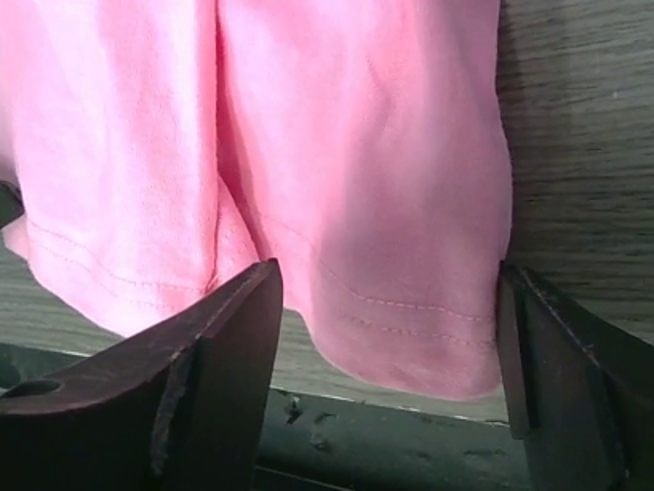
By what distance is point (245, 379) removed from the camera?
4.65 inches

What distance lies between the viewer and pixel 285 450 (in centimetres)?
23.7

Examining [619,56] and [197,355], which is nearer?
[197,355]

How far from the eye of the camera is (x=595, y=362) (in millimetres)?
84

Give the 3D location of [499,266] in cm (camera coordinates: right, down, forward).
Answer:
(3.8, 0.5, 13.6)

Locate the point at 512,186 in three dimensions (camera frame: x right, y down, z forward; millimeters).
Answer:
(43, -14, 141)

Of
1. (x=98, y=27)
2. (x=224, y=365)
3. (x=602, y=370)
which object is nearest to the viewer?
(x=602, y=370)

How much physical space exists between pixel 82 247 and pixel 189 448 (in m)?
0.138

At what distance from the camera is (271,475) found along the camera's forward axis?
9.36 inches

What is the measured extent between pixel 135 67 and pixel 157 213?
0.040m

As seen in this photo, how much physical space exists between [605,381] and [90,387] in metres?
0.064

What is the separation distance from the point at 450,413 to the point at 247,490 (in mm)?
68

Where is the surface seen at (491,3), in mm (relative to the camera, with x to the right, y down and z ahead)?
(35, -52, 128)

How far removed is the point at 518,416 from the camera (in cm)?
12.6

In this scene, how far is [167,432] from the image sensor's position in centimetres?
8.1

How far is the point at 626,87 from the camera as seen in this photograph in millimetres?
121

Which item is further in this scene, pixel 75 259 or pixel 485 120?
pixel 75 259

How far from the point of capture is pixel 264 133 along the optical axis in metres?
0.168

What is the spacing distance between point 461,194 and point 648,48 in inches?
1.87

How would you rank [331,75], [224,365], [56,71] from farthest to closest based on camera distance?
[56,71] → [331,75] → [224,365]

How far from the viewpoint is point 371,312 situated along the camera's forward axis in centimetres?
14.4

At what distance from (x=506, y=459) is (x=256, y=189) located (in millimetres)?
105

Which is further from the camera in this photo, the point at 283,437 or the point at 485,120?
the point at 283,437
